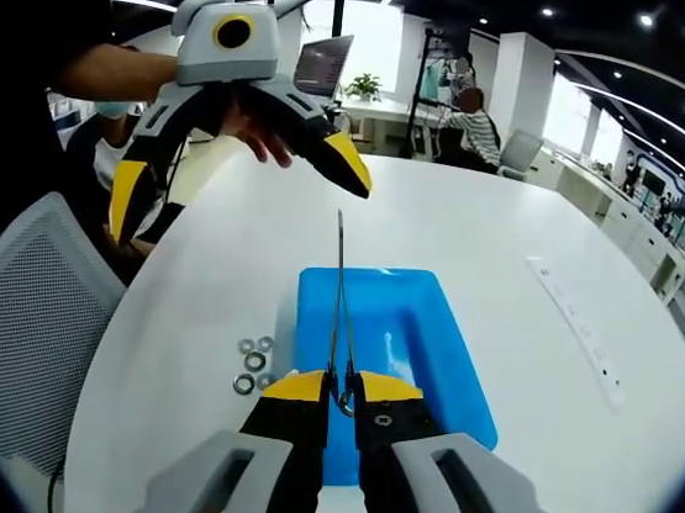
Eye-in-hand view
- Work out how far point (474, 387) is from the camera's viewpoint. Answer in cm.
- About 14.3 centimeters from the camera.
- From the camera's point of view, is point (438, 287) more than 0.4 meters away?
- No
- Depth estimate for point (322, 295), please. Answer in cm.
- 23.2 centimeters, roughly.
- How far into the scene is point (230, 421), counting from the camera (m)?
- I'd estimate 0.155 meters.
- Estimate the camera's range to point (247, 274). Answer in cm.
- Depth: 28.3 centimeters.
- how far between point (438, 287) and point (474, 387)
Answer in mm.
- Somewhere around 94 millimeters.
